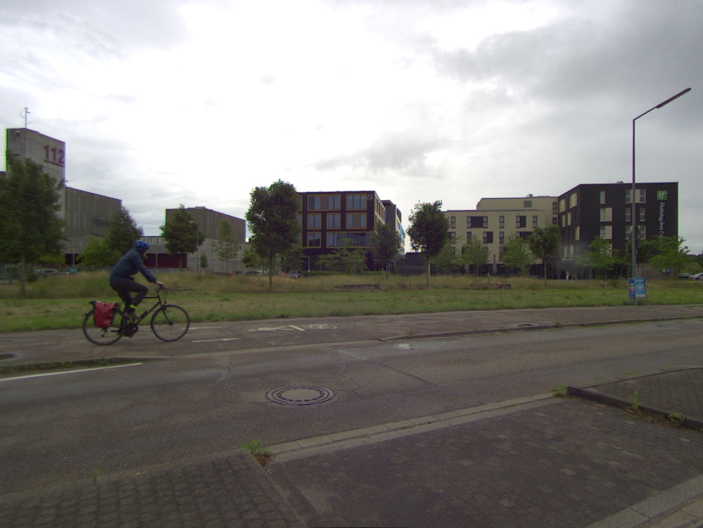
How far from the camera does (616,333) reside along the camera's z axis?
1039 cm

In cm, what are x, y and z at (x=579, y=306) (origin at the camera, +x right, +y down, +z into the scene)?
(886, 160, 1657)

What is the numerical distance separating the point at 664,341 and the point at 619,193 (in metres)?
77.0

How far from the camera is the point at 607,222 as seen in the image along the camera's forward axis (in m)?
74.3

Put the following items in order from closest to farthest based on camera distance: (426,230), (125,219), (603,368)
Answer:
(603,368), (426,230), (125,219)

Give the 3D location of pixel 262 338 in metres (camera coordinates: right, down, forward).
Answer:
(-1.88, 1.52, 9.22)

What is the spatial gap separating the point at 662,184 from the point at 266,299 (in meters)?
79.0

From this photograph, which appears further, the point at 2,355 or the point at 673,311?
the point at 673,311

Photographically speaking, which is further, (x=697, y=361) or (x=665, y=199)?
(x=665, y=199)

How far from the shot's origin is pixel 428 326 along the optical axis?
1111 cm

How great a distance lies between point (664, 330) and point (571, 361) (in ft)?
18.6

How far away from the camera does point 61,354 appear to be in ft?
24.8

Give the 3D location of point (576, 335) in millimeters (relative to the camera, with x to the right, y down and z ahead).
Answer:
(5262, 1615, 9952)

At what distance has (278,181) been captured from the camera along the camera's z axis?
27748 mm

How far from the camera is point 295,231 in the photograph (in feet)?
91.4

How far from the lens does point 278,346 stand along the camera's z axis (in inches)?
336

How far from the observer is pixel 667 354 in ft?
25.5

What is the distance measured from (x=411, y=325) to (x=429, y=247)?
22085 mm

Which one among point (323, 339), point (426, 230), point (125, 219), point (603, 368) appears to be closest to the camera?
point (603, 368)

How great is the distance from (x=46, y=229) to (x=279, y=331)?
1897cm

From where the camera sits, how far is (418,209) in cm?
3290

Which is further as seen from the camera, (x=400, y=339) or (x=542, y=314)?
(x=542, y=314)

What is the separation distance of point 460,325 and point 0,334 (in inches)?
418
